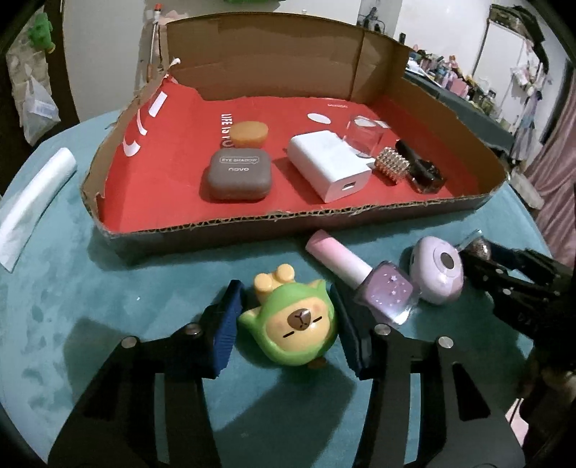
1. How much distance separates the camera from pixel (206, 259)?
around 12.9 centimetres
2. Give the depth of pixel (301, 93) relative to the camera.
around 29.7 centimetres
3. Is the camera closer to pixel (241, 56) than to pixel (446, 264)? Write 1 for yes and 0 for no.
0
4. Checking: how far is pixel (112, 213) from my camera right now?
around 9.7 centimetres
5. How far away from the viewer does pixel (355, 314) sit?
around 8.7 centimetres
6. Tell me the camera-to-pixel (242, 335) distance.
around 10.7 centimetres
